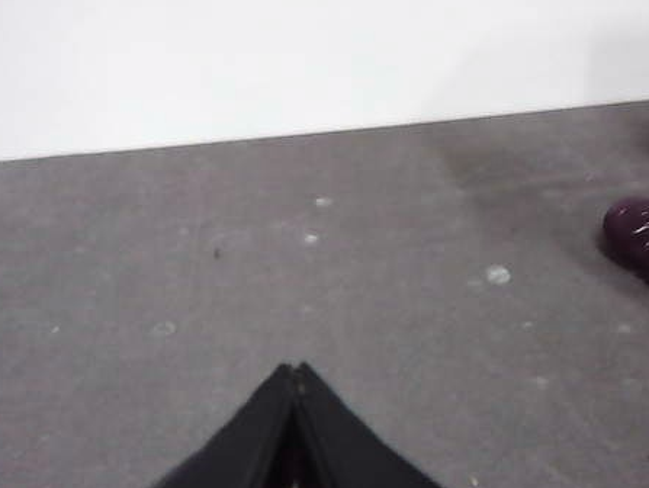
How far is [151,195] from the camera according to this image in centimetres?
63.0

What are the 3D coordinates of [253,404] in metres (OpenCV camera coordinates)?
(-0.012, 0.027, 0.110)

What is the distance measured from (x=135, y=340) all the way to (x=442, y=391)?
0.196 metres

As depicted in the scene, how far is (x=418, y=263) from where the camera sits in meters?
0.488

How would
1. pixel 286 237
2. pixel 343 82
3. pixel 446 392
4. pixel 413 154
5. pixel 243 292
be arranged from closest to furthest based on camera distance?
pixel 446 392 → pixel 243 292 → pixel 286 237 → pixel 413 154 → pixel 343 82

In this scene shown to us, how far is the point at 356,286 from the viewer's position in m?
0.465

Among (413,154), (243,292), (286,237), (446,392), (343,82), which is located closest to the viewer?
(446,392)

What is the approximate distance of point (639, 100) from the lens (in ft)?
2.568

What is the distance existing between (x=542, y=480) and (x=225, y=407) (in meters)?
0.165

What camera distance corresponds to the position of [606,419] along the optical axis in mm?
341

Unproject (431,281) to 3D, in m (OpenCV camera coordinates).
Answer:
(0.075, 0.026, 0.467)

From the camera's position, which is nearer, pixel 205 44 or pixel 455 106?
pixel 205 44

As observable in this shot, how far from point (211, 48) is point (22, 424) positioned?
0.472 m

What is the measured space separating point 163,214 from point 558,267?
335 millimetres

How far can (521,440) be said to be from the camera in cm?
33.1

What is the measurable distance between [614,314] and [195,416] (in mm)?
262

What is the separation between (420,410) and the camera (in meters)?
0.353

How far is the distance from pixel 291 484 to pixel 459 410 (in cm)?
25.3

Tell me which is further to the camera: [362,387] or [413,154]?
[413,154]

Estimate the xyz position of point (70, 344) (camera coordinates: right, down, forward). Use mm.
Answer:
(-166, 66, 422)

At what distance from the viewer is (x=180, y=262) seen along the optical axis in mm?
512

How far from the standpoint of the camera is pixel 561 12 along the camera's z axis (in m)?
0.734

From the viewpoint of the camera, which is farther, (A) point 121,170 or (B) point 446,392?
(A) point 121,170
